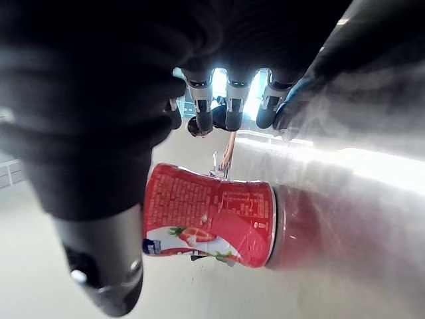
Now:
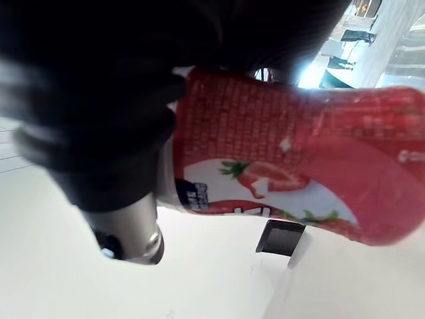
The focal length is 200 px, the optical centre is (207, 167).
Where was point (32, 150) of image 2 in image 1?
on the gripper
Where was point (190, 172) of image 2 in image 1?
moved
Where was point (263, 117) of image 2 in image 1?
moved
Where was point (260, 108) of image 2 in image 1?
moved
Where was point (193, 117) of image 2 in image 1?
moved
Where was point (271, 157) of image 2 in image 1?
moved
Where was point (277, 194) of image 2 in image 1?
moved
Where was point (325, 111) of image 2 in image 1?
moved
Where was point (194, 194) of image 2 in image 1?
moved
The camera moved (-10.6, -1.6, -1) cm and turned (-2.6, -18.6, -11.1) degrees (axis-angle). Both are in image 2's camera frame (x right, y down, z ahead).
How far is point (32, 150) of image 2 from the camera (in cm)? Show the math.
Same point in image 1: it moves with the camera, so can't triangulate
Depth ≈ 5.5 cm
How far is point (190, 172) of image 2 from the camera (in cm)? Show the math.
Same point in image 1: it moved, so can't triangulate
Depth ≈ 7.6 cm
